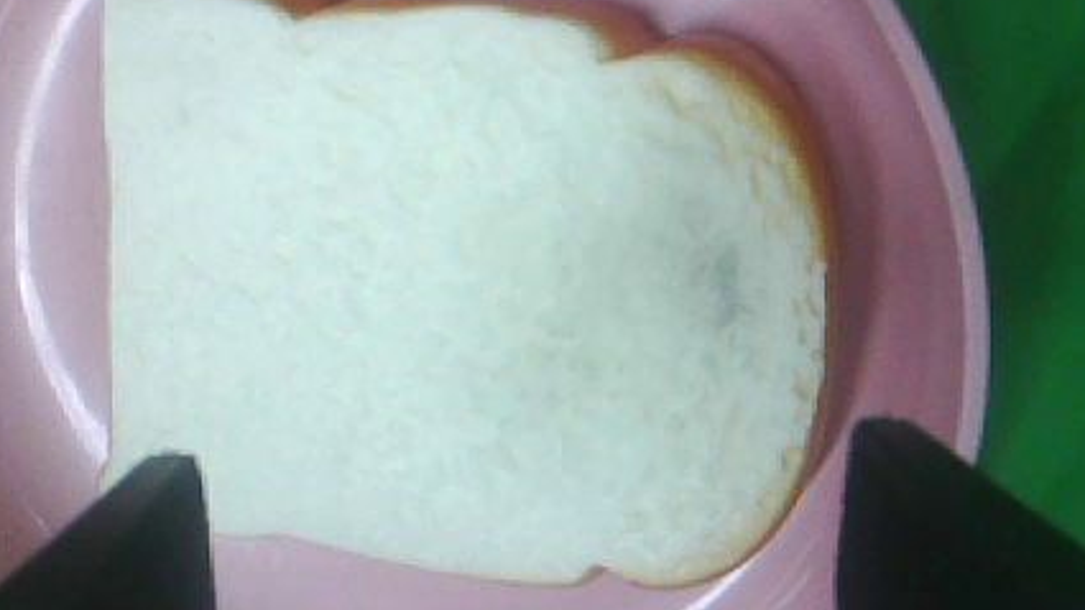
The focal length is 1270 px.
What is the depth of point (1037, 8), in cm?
21.3
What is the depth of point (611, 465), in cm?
21.7
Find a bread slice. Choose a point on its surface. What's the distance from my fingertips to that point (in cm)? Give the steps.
Where the fingertips would meet: at (503, 528), depth ≈ 12.0 cm
Bread slice: at (468, 284), depth ≈ 21.6 cm
Forward = object depth − fingertip depth = 21.6 − 12.0 = 9.6 cm
Right of the fingertips ≈ -0.6 cm
Down from the fingertips ≈ -1.6 cm
Total distance = √(forward² + right² + down²) = √(9.6² + (-0.6)² + (-1.6)²) = 9.8 cm
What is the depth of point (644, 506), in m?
0.218
